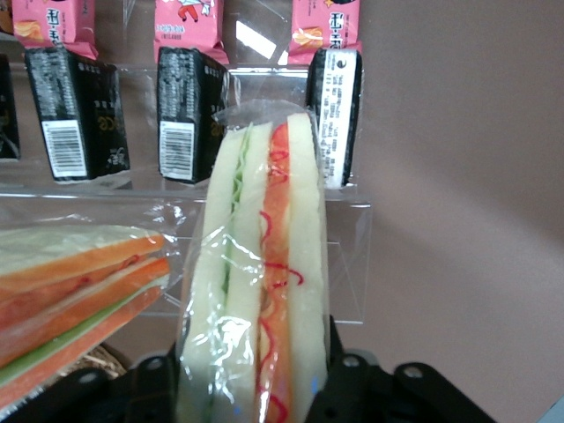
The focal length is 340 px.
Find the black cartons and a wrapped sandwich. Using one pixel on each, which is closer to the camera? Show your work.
Black cartons: pixel (189, 115), depth ≈ 18.8 cm
Wrapped sandwich: pixel (260, 282), depth ≈ 12.5 cm
Compare the depths: 12.5 < 18.8
Closer to the camera: wrapped sandwich
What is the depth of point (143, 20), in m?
0.31
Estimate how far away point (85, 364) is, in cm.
34.9
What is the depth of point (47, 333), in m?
0.14
